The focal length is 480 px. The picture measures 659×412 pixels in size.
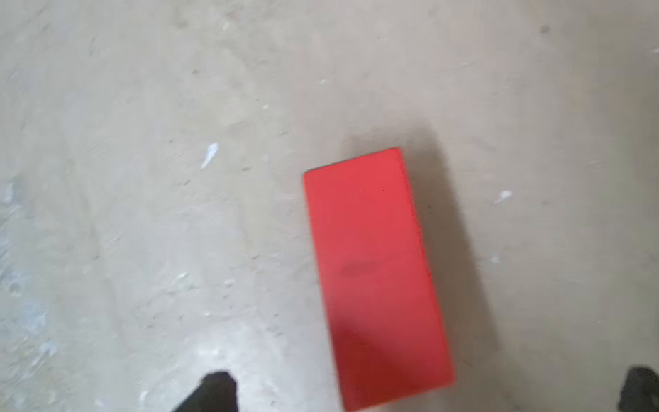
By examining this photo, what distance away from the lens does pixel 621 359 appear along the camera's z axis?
0.143 meters

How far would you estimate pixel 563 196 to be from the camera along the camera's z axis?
152 millimetres

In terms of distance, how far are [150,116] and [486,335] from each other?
13.7cm

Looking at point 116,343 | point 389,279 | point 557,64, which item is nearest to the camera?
point 389,279

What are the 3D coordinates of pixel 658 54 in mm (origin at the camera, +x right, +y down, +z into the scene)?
(118, -50, 149)

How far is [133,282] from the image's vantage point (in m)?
0.180

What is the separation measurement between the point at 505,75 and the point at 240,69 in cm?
9.8

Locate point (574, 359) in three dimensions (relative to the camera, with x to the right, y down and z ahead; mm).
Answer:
(76, 45, 146)

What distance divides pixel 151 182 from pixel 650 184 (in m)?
0.172

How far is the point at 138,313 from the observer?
7.01 inches

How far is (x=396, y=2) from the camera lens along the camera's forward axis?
0.568 ft

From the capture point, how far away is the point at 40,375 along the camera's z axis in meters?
0.182

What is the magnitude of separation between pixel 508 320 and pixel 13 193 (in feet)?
0.572

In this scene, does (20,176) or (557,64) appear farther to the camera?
(20,176)

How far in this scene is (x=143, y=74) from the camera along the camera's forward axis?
190 millimetres

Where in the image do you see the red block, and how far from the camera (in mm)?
(372, 281), 134 mm

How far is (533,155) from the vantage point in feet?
0.510

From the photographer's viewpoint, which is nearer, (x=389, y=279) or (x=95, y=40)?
(x=389, y=279)
